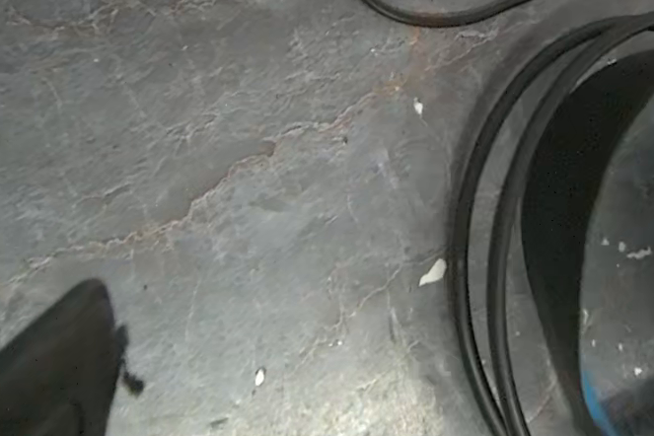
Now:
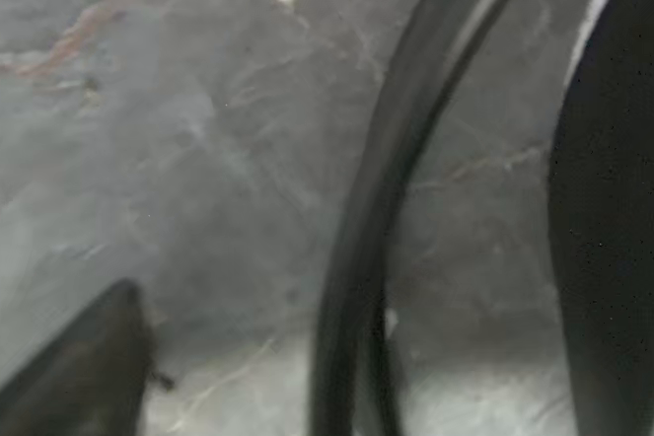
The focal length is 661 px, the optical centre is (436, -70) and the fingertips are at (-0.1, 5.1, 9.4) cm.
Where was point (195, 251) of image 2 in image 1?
[372, 223]
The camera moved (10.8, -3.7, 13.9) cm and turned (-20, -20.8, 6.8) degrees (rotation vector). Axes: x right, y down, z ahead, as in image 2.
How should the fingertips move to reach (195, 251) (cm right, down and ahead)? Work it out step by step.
Match in image 1: (372, 223)
Lens distortion: small
Corrected for the turn = (372, 223) rotated by (20, 20.8, -6.8) degrees = (634, -30)
Shift in x = 634 - 195 = 439 px
Pixels from centre = 634 - 436 = 198 px
Depth = (focal length * move right - pixels from centre * move ahead) / shift = (661 * 10.8 - 198 * 13.9) / 439 = (7138.8 - 2752.2) / 439 = 4386.6 / 439 = 10.0 cm
Right of the camera ≈ -3.6 cm
Down from the camera ≈ 4.5 cm
From the fingertips = (right, down, depth) - fingertips = (-3.6, 4.5, 10.0) - (-0.1, 5.1, 9.4) = (-3.5, -0.6, 0.6) cm
Is that point where the fingertips would close? maybe
